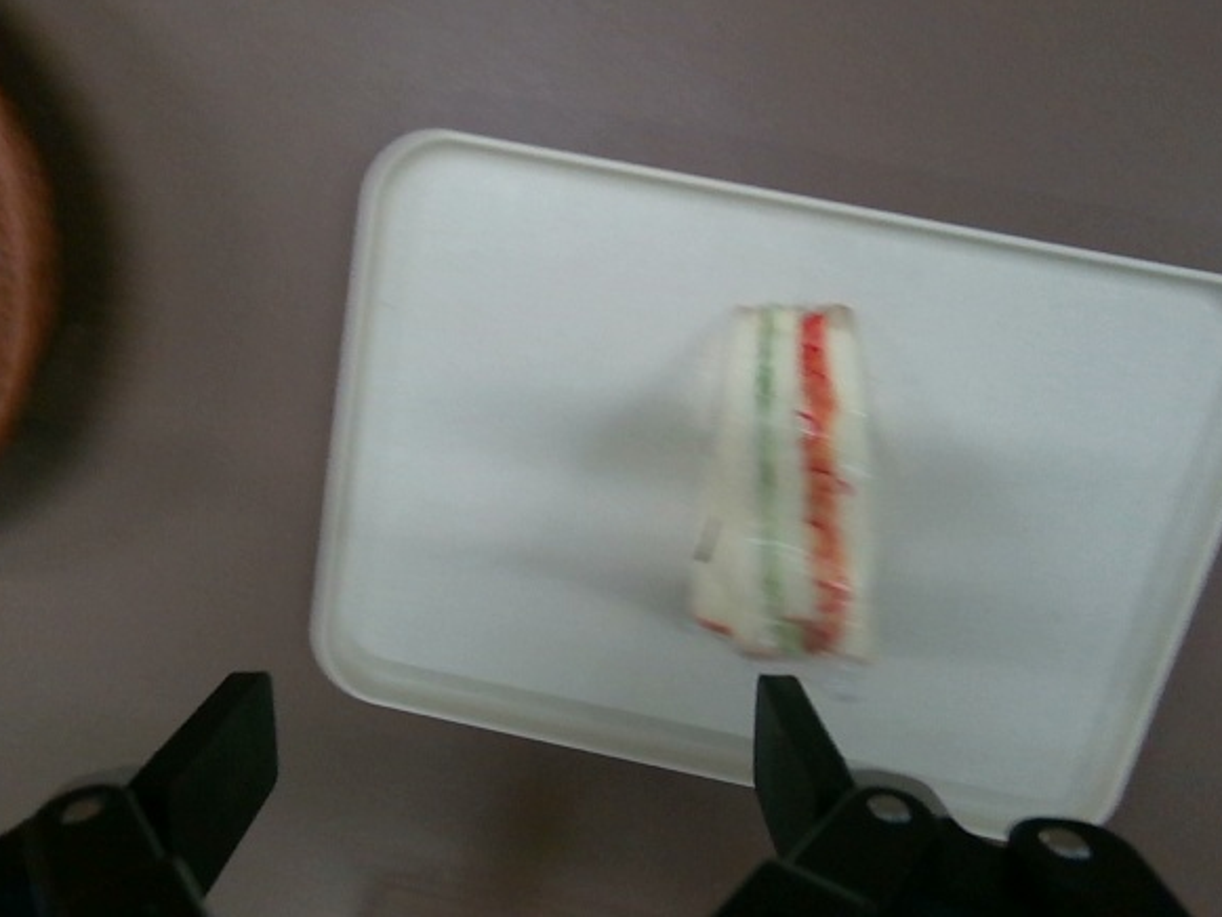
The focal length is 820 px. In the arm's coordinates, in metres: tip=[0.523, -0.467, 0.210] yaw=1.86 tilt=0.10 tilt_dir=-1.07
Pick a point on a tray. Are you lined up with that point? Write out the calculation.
Tray: pixel (545, 295)
Going straight down, the gripper lands at: (598, 454)
Error right in the image ≈ -0.022 m
Error up in the image ≈ 0.070 m
Image right, in the arm's axes = (cos(yaw), sin(yaw)) = (cos(1.86), sin(1.86)) = (-0.285, 0.958)
Image up, in the arm's axes = (-sin(yaw), cos(yaw)) = (-0.958, -0.285)
Move = error right × image right + error up × image up = -0.022 × (-0.285, 0.958) + 0.070 × (-0.958, -0.285) = (-0.061, -0.041) m
Goal = tip + move = (0.523, -0.467) + (-0.061, -0.041) = (0.462, -0.508) m
Length of the move = √((-0.061)² + (-0.041)²) = 0.073 m
Lined up (within 0.02 m)? 0.073 ≥ 0.02, so no
